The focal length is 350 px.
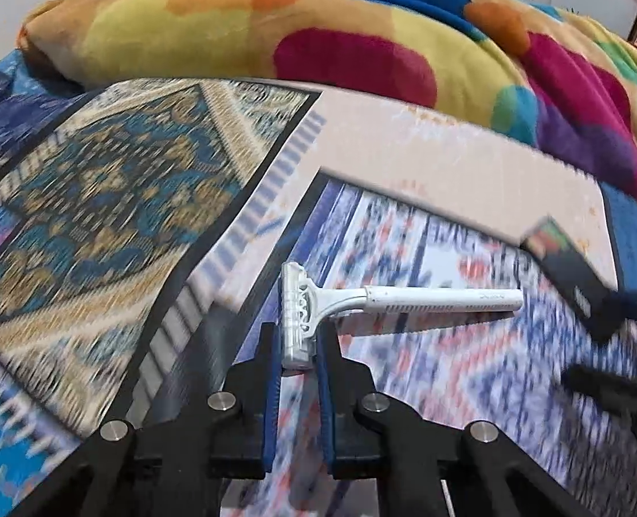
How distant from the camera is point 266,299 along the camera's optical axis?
13.7 centimetres

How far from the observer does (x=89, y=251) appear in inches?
5.70

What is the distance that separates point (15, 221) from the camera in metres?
0.152

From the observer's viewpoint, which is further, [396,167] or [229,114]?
[229,114]

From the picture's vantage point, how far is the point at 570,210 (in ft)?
0.593

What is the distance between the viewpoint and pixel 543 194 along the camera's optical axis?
186 millimetres

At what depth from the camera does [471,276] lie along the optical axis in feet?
0.492

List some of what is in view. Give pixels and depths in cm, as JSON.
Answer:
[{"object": "patterned bedspread", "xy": [99, 197], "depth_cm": 16.4}]

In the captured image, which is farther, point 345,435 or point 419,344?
point 419,344

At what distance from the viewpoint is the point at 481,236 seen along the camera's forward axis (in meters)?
0.163

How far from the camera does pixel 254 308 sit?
13.4 centimetres

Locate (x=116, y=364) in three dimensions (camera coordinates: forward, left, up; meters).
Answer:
(0.116, 0.078, -0.042)

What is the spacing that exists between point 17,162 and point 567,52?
477 mm

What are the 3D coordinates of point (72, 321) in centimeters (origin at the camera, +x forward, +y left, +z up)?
(12.4, 10.6, -2.9)

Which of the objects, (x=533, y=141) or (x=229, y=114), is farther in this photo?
(x=533, y=141)

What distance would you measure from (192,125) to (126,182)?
0.058 metres

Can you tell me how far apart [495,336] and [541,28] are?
1.027ft

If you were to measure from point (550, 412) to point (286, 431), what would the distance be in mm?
110
